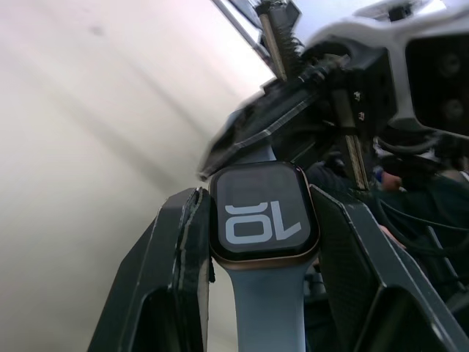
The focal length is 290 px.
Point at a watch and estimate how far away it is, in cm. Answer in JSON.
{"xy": [264, 227], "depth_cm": 8.7}
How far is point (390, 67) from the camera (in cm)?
12.2
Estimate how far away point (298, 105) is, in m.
0.125
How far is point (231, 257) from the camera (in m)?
0.082
